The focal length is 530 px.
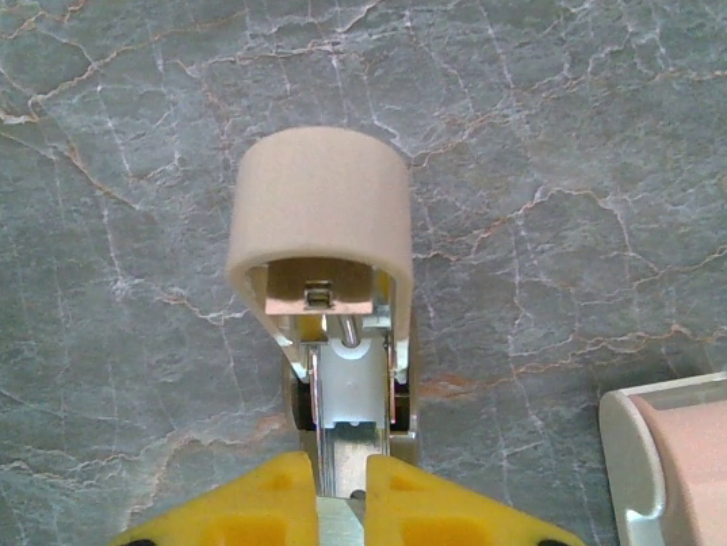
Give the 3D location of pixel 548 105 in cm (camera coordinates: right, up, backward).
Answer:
(4.2, 3.8, -12.2)

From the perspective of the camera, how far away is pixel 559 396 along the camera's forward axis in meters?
0.126

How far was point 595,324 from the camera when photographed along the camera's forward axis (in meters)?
0.124

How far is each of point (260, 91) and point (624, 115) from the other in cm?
8.4

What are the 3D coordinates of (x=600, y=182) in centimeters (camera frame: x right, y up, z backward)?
(5.4, 2.1, -12.2)

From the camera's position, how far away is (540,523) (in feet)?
0.222

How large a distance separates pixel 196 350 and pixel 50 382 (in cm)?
4.1

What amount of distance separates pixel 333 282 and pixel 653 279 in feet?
0.292

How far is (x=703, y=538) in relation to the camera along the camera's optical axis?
9.2 centimetres

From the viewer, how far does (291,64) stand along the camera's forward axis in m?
0.125

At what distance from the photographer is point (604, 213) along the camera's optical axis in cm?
12.3

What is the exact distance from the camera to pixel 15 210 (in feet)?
0.429

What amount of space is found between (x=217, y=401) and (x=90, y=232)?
0.174 feet

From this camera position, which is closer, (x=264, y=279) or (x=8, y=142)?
(x=264, y=279)

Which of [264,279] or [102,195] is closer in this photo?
[264,279]

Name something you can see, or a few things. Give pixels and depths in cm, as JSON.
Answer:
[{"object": "stapler", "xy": [328, 235], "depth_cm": 5.8}]

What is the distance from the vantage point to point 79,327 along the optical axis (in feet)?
0.432
